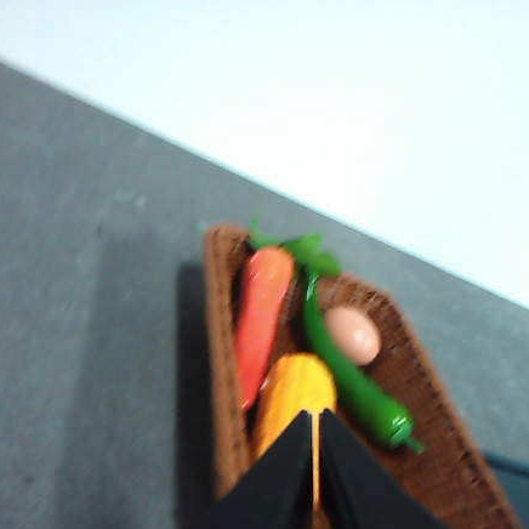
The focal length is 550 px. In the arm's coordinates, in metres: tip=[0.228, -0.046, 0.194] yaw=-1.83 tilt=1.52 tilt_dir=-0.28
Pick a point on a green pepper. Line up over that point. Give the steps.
Green pepper: pixel (350, 377)
Going straight down, the gripper lands: below the image
Gap right in the image ≈ 0.094 m
Gap up in the image ≈ 0.261 m
Image right, in the arm's axes = (cos(yaw), sin(yaw)) = (cos(-1.83), sin(-1.83)) = (-0.256, -0.967)
Image up, in the arm's axes = (-sin(yaw), cos(yaw)) = (0.967, -0.256)
Move = gap right * image right + gap up * image up = 0.094 * (-0.256, -0.967) + 0.261 * (0.967, -0.256) = (0.228, -0.158) m
New position = tip + move = (0.228, -0.046) + (0.228, -0.158) = (0.456, -0.204) m
Length of the move = sqrt(0.228^2 + (-0.158)^2) = 0.277 m
Already lined up (within 0.02 m)? 0.277 >= 0.02, so no
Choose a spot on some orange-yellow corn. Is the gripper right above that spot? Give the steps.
Orange-yellow corn: pixel (293, 398)
Going straight down, the gripper lands: below the image
Gap right in the image ≈ 0.040 m
Gap up in the image ≈ 0.174 m
Image right, in the arm's axes = (cos(yaw), sin(yaw)) = (cos(-1.83), sin(-1.83)) = (-0.256, -0.967)
Image up, in the arm's axes = (-sin(yaw), cos(yaw)) = (0.967, -0.256)
Move = gap right * image right + gap up * image up = 0.040 * (-0.256, -0.967) + 0.174 * (0.967, -0.256) = (0.158, -0.083) m
New position = tip + move = (0.228, -0.046) + (0.158, -0.083) = (0.386, -0.129) m
Length of the move = sqrt(0.158^2 + (-0.083)^2) = 0.178 m
Lined up (within 0.02 m)? 0.178 >= 0.02, so no
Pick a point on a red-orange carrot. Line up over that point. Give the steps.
Red-orange carrot: pixel (260, 316)
Going straight down, the gripper lands: below the image
Gap right in the image ≈ 0.010 m
Gap up in the image ≈ 0.258 m
Image right, in the arm's axes = (cos(yaw), sin(yaw)) = (cos(-1.83), sin(-1.83)) = (-0.256, -0.967)
Image up, in the arm's axes = (-sin(yaw), cos(yaw)) = (0.967, -0.256)
Move = gap right * image right + gap up * image up = 0.010 * (-0.256, -0.967) + 0.258 * (0.967, -0.256) = (0.247, -0.076) m
New position = tip + move = (0.228, -0.046) + (0.247, -0.076) = (0.475, -0.122) m
Length of the move = sqrt(0.247^2 + (-0.076)^2) = 0.258 m
Already lined up (within 0.02 m)? 0.258 >= 0.02, so no
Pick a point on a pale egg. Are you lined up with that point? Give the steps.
Pale egg: pixel (352, 334)
Going straight down, the gripper lands: below the image
Gap right in the image ≈ 0.092 m
Gap up in the image ≈ 0.311 m
Image right, in the arm's axes = (cos(yaw), sin(yaw)) = (cos(-1.83), sin(-1.83)) = (-0.256, -0.967)
Image up, in the arm's axes = (-sin(yaw), cos(yaw)) = (0.967, -0.256)
Move = gap right * image right + gap up * image up = 0.092 * (-0.256, -0.967) + 0.311 * (0.967, -0.256) = (0.277, -0.169) m
New position = tip + move = (0.228, -0.046) + (0.277, -0.169) = (0.505, -0.215) m
Length of the move = sqrt(0.277^2 + (-0.169)^2) = 0.324 m
Lined up (within 0.02 m)? 0.324 >= 0.02, so no
